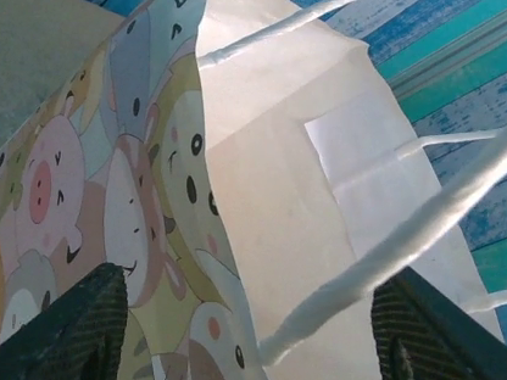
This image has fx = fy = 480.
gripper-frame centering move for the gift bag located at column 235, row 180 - Left by 0.9 centimetres, then down by 9.4 centimetres
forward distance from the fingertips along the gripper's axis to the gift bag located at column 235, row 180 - 17.5 centimetres
